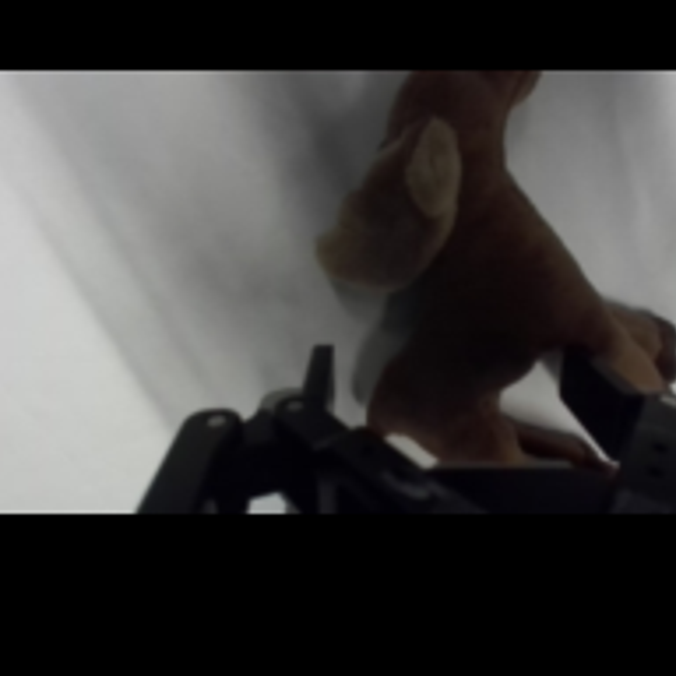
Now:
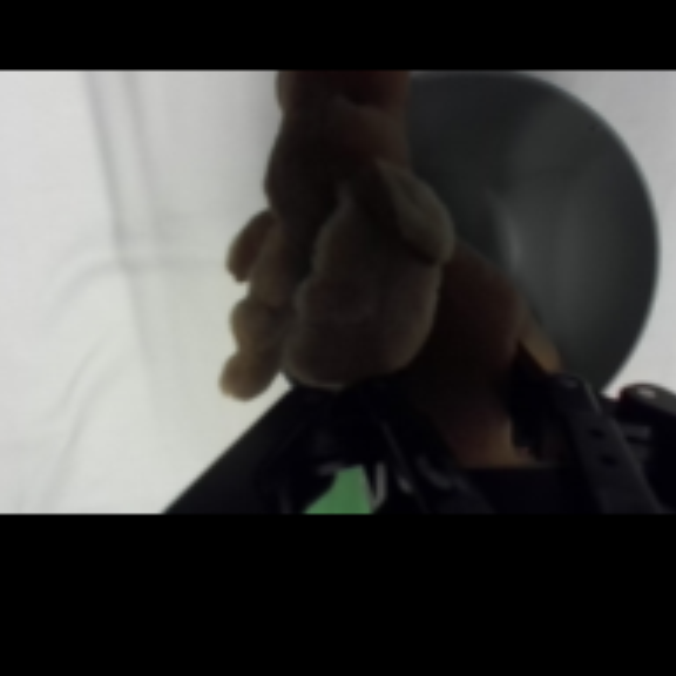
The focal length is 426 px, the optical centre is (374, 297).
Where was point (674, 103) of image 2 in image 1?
out of view
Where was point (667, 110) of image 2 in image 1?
out of view
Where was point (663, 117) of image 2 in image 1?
out of view
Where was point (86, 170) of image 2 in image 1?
out of view
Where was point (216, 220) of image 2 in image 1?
out of view
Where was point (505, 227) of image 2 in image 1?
out of view
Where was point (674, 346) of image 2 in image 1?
out of view
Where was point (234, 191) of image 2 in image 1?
out of view
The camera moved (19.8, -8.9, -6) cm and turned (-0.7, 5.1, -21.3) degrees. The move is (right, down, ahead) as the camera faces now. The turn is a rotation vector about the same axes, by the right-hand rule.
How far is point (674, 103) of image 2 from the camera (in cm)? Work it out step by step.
Same point in image 1: out of view, so can't triangulate
Depth by eye ≈ 21.9 cm
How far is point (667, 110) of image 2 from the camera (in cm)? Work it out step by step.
Same point in image 1: out of view, so can't triangulate
Depth by eye ≈ 22.0 cm
